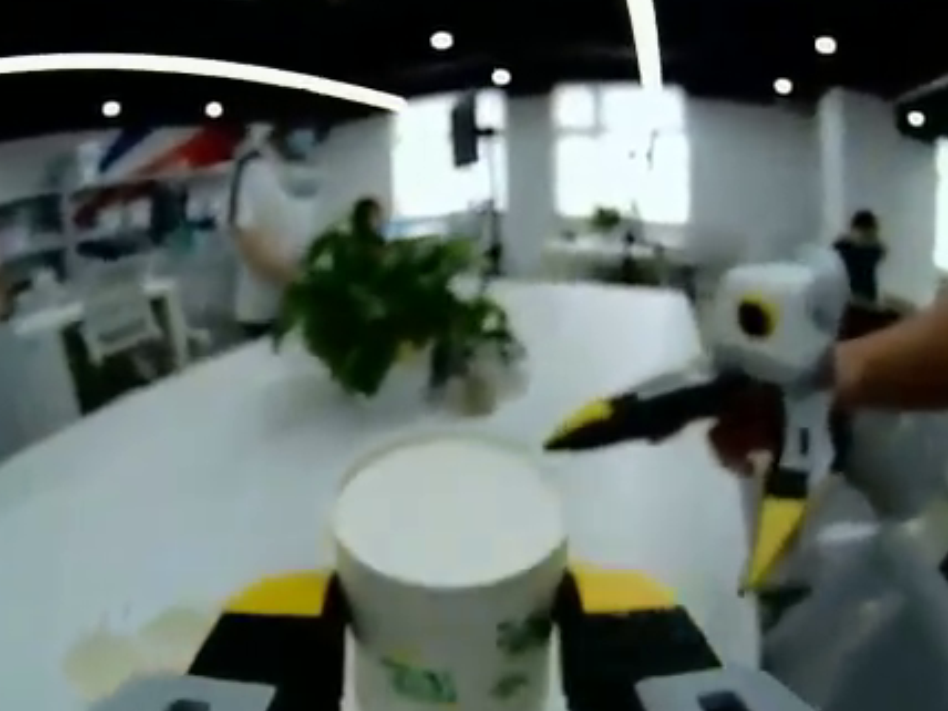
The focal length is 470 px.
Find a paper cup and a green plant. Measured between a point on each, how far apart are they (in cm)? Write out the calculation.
Paper cup: at (446, 521), depth ~ 8.8 cm
Green plant: at (373, 302), depth ~ 67.0 cm
Gap in the image plane ~ 15.7 cm
Depth gap = 67.0 - 8.8 = 58.2 cm
Distance = sqrt(gap in the image plane**2 + depth gap**2) = sqrt(15.7**2 + 58.2**2) = 60.3 cm
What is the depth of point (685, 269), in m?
2.949
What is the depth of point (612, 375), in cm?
92.8
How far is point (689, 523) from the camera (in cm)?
48.2
